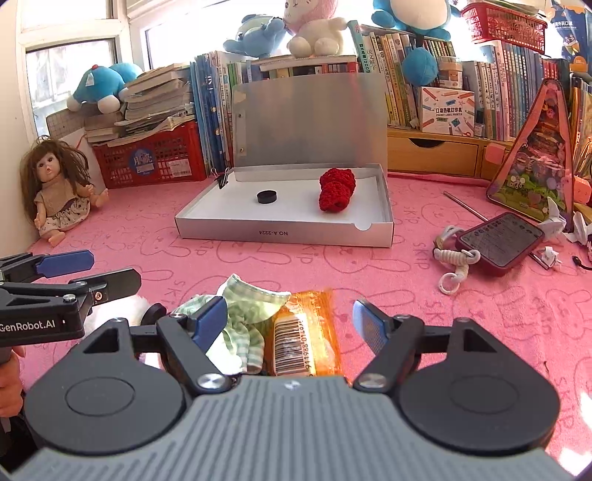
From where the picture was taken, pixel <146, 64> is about 721 millimetres away.
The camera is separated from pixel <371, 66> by 491 millimetres.
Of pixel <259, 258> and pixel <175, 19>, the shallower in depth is pixel <259, 258>.
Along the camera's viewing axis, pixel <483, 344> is 66 millimetres out.
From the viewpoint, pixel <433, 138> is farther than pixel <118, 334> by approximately 405 millimetres.
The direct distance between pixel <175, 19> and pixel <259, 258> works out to 865 millimetres.
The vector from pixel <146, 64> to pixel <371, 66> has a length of 755 millimetres.
